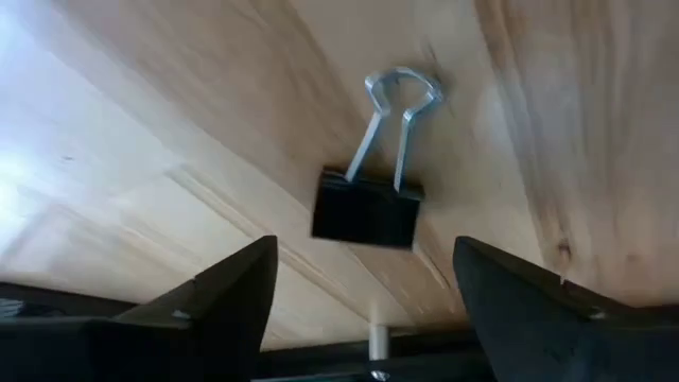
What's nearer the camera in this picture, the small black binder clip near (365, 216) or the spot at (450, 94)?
spot at (450, 94)
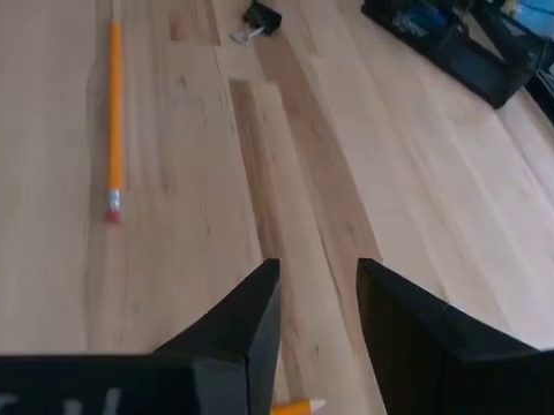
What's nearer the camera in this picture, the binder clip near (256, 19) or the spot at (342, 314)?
spot at (342, 314)
